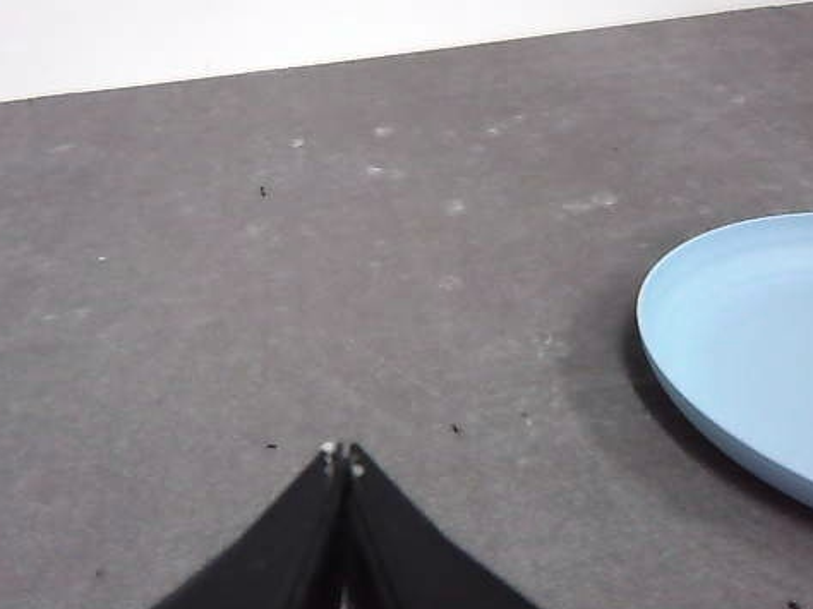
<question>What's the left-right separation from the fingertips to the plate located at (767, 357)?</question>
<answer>17.4cm to the right</answer>
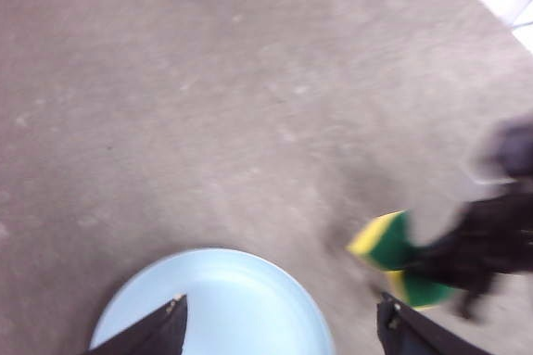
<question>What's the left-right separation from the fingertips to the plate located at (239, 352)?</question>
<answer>3.9cm to the left</answer>
